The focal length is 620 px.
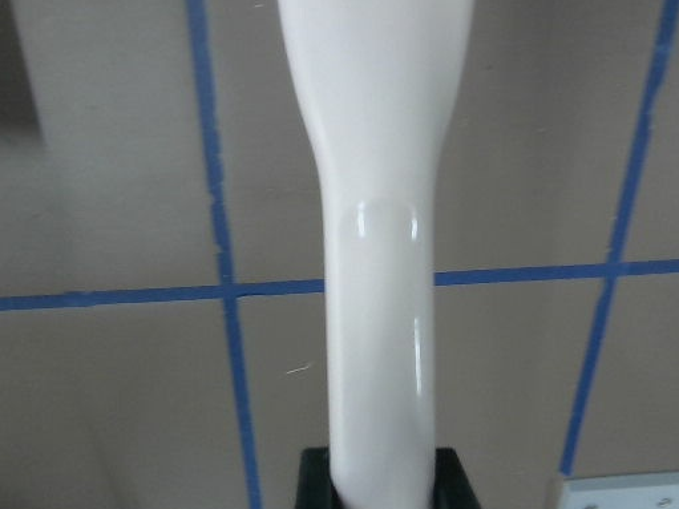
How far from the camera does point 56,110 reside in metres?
0.33

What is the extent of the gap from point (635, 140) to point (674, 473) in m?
0.29

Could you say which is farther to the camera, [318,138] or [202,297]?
[202,297]

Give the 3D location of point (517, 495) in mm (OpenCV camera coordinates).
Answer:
(143, 193, 494)

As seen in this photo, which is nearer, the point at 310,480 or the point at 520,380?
the point at 310,480

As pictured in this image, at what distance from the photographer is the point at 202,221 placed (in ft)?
1.20

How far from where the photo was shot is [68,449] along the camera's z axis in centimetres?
44.5

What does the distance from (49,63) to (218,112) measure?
0.09m

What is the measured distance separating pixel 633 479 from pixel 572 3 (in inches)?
14.48

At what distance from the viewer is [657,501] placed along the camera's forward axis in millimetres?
493

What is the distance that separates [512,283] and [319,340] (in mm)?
131

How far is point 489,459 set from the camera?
1.549ft

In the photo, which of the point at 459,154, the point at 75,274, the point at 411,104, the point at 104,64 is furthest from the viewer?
the point at 75,274

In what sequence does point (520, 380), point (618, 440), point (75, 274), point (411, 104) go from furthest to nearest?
point (618, 440) → point (520, 380) → point (75, 274) → point (411, 104)

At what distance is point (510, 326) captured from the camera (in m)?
0.41

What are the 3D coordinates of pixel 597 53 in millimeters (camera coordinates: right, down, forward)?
(137, -107, 332)

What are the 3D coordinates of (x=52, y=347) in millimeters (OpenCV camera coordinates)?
(-189, 61, 402)

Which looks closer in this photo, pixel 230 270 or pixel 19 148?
pixel 19 148

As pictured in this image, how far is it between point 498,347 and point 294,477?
186mm

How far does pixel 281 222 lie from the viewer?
14.52 inches

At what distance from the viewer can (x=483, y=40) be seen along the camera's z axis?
32.6cm

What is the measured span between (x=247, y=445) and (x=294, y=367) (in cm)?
8.1

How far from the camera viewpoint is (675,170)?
366 mm
